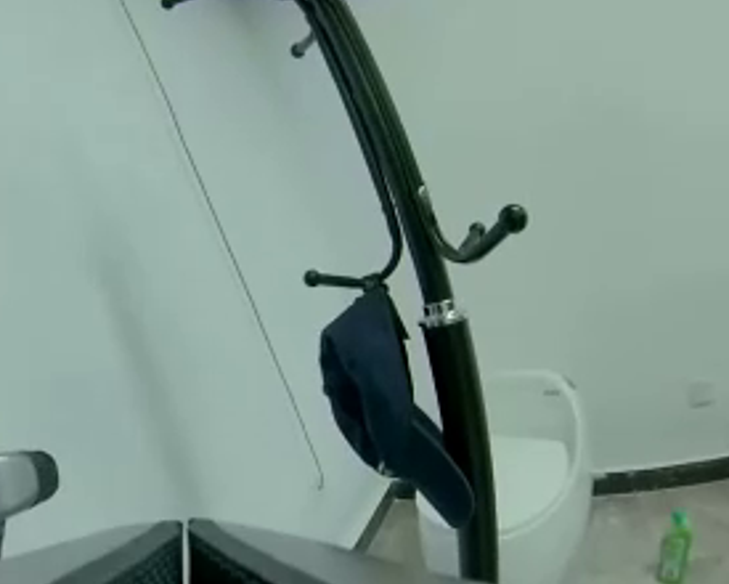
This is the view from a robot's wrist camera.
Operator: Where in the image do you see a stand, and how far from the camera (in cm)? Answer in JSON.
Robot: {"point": [391, 160], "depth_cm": 44}
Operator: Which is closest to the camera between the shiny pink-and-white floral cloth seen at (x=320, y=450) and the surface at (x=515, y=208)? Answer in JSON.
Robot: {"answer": null}
